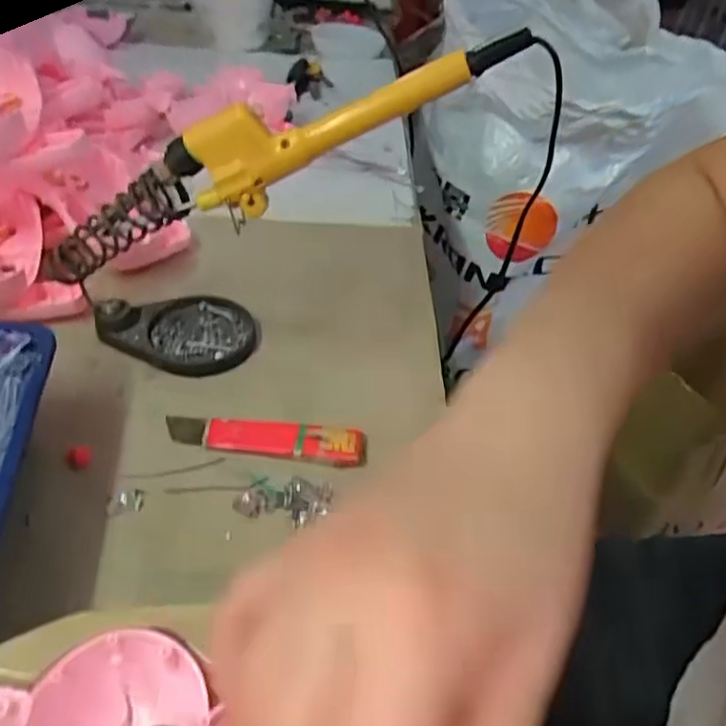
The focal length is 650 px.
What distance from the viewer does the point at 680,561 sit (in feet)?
1.232

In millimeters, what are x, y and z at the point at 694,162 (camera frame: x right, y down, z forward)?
(156, -94, 307)

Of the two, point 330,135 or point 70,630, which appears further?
point 330,135

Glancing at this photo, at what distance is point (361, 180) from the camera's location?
57.9cm

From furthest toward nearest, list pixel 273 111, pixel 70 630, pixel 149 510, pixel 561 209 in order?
pixel 561 209
pixel 273 111
pixel 149 510
pixel 70 630

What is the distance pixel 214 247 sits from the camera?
491 millimetres

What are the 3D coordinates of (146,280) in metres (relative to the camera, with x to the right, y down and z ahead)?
(-0.156, -0.059, 0.468)

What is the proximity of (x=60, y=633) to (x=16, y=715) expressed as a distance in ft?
0.085

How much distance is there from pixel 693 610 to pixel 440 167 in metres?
0.566

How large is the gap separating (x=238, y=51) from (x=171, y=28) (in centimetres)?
14.8

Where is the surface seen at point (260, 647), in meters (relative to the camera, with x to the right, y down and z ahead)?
(-0.025, 0.071, 0.162)

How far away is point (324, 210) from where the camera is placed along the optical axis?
537 millimetres

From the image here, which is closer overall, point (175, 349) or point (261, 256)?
point (175, 349)

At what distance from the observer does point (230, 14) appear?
786 millimetres

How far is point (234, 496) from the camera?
32.7cm

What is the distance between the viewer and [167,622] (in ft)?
0.752

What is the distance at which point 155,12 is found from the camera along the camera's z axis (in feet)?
2.985

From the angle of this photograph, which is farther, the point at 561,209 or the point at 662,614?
the point at 561,209

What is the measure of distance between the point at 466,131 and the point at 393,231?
0.785 ft

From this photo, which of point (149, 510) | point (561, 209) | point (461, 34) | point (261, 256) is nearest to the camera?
point (149, 510)

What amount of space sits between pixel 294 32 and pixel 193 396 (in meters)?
0.706

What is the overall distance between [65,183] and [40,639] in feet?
1.133

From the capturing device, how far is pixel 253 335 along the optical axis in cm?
40.8
